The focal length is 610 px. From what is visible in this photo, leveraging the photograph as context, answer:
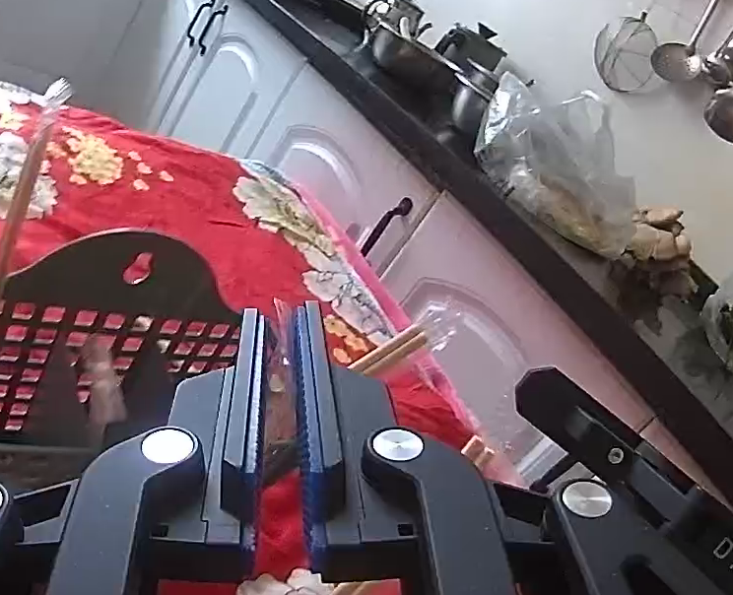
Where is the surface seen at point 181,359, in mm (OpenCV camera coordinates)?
(-96, 34, 310)

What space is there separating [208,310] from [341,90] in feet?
2.25

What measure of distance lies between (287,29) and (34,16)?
881 mm

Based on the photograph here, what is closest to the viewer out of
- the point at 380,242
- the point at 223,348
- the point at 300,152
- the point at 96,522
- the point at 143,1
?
the point at 96,522

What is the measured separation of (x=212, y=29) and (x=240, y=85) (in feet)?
0.72

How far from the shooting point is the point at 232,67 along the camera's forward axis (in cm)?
113.9

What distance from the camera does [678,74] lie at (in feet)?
3.39

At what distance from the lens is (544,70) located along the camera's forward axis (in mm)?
1266

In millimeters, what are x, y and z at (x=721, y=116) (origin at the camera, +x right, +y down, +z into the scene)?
(700, -306, 993)

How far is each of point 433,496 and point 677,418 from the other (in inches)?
21.53

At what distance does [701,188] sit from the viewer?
1.03 metres

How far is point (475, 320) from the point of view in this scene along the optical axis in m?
0.72

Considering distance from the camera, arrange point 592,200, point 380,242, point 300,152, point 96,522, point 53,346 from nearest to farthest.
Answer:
point 96,522
point 53,346
point 592,200
point 380,242
point 300,152

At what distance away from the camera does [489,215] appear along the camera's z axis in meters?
0.70

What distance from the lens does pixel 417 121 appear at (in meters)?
0.77

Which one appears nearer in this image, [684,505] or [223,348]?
[684,505]

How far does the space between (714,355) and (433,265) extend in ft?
1.36

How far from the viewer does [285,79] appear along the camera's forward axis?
39.80 inches

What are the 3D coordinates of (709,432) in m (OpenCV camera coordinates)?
(0.324, 0.139, 0.498)

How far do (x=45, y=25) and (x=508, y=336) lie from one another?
57.49 inches

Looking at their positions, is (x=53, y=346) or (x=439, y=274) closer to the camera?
(x=53, y=346)

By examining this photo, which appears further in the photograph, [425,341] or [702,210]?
[702,210]

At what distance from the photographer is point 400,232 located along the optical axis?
0.81m
